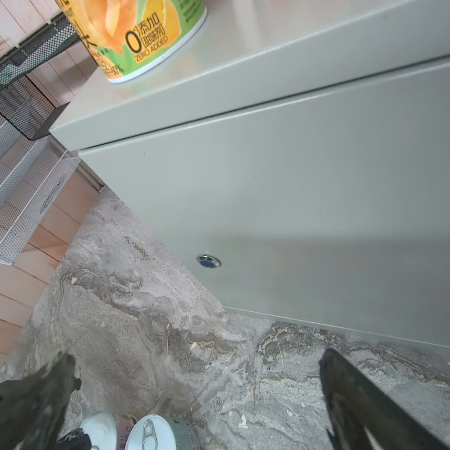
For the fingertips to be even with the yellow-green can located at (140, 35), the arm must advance 9.3 cm.
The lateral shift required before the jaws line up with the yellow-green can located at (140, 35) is 2.5 cm left.
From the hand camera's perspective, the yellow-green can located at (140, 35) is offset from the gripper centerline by 10.9 cm up.
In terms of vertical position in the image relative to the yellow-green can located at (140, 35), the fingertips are further down.
